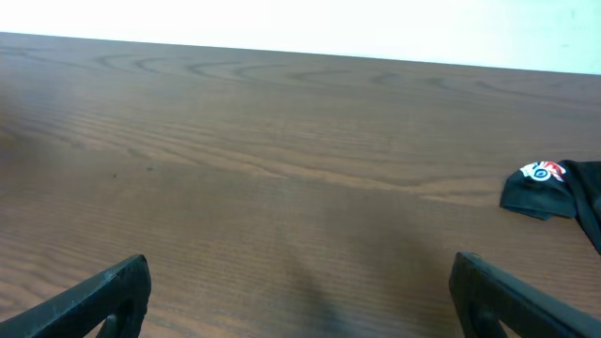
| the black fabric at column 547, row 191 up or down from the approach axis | Down. |
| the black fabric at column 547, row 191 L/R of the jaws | Right. |
